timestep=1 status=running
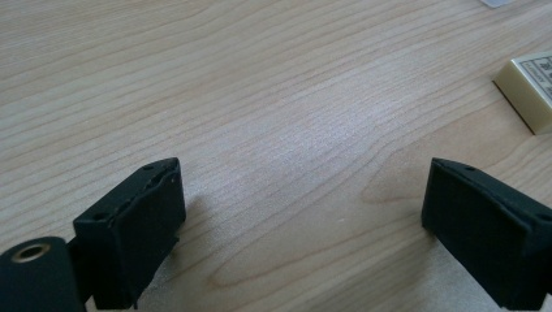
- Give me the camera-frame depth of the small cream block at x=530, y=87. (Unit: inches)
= 4.5
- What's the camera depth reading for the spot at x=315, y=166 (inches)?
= 4.3
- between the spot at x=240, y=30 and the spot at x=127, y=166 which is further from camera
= spot at x=240, y=30
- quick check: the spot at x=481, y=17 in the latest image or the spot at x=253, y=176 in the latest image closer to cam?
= spot at x=253, y=176 in the latest image
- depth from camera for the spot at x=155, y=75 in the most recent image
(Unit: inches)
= 5.2
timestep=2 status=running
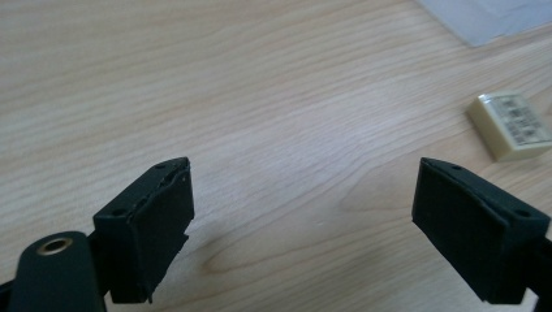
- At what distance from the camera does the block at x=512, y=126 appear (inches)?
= 5.0
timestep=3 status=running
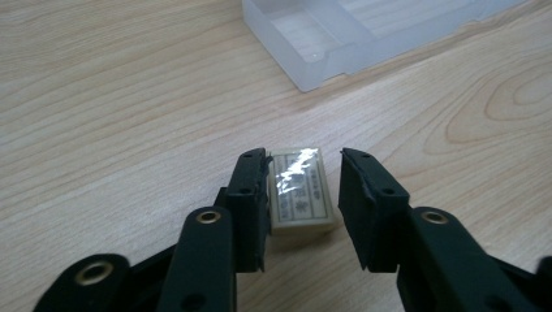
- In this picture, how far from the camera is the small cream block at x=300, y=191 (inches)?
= 3.7
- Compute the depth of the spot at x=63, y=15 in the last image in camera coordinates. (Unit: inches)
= 6.7
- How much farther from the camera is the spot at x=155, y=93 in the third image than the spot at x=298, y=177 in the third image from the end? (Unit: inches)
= 1.4
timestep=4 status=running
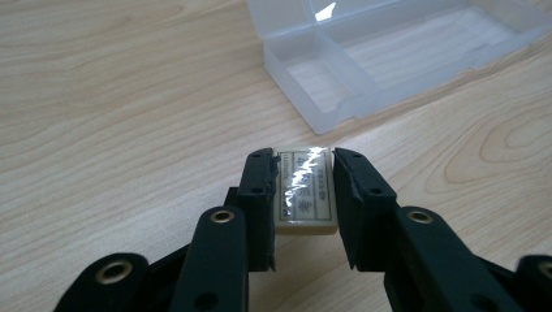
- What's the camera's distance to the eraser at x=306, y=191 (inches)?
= 3.9
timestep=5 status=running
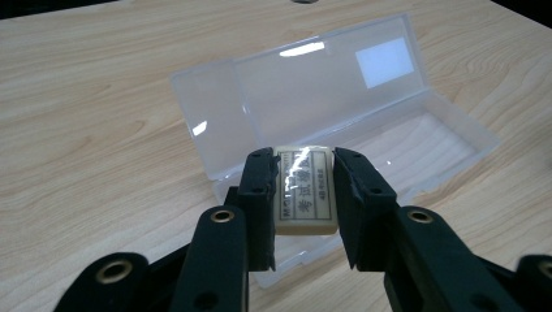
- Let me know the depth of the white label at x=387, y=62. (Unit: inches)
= 9.6
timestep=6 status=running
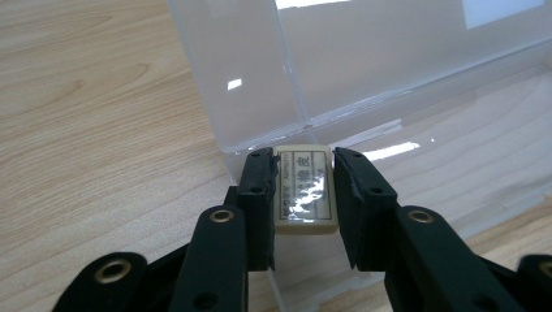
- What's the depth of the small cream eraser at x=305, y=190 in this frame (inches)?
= 3.9
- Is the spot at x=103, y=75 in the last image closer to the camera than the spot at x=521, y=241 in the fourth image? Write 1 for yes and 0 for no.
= 0
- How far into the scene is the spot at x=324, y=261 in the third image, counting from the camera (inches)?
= 4.1
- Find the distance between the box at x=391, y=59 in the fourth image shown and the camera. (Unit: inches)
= 8.2
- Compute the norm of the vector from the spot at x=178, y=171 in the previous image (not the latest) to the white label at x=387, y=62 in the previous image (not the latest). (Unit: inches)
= 7.7
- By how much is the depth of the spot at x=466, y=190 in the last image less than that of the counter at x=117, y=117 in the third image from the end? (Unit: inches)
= 1.1
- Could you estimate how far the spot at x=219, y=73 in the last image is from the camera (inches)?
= 4.8
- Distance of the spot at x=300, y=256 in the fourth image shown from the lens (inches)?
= 5.0
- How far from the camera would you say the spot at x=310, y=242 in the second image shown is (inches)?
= 4.4
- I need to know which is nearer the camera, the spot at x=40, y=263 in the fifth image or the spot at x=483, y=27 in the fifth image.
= spot at x=40, y=263 in the fifth image
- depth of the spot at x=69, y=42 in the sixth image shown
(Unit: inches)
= 7.8
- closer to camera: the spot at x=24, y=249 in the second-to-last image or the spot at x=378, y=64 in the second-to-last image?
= spot at x=24, y=249 in the second-to-last image
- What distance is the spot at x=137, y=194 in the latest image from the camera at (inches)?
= 5.6
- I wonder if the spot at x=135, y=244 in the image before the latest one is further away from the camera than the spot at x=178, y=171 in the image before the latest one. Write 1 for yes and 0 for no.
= 0
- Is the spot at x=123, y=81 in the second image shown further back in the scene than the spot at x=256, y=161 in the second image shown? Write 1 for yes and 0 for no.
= 1
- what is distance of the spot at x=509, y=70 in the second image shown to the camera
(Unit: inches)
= 6.5
